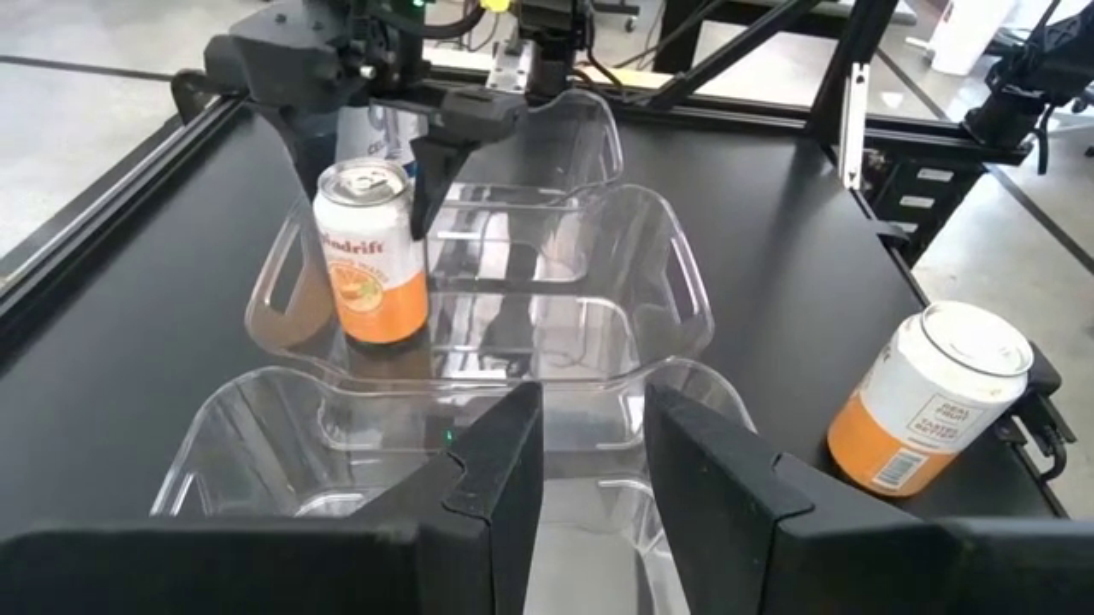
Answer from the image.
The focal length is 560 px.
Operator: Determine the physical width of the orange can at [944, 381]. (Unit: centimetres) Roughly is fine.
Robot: 7 centimetres
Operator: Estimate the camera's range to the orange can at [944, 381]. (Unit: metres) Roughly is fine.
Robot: 0.29 metres
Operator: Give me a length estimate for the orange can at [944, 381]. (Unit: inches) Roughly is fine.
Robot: 5 inches
